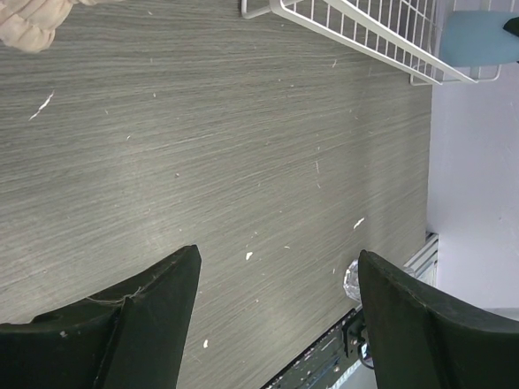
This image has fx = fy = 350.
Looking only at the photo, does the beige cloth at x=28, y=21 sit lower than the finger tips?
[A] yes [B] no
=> [B] no
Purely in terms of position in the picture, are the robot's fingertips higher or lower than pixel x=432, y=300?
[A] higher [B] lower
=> [A] higher
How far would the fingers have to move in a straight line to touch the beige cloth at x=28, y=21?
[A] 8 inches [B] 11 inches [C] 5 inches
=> [C] 5 inches
